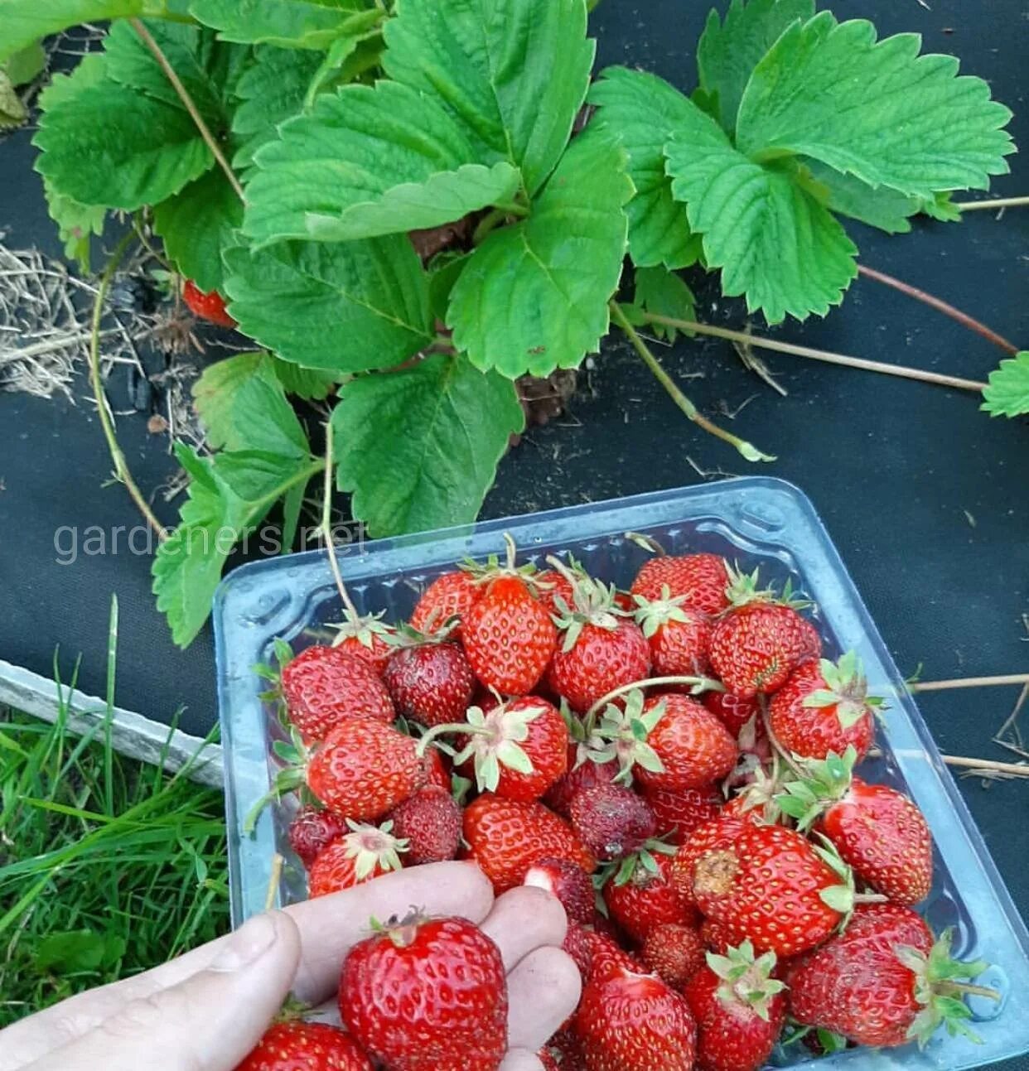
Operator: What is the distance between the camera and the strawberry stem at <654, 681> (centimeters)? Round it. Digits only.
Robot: 39
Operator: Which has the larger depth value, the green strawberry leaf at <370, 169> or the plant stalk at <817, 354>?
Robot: plant stalk
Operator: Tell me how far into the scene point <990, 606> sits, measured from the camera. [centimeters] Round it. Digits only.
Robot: 51
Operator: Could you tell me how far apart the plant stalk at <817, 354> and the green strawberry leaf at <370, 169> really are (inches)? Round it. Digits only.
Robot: 8
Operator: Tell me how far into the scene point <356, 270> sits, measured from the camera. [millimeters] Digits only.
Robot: 441
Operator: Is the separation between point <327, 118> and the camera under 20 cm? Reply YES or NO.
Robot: NO
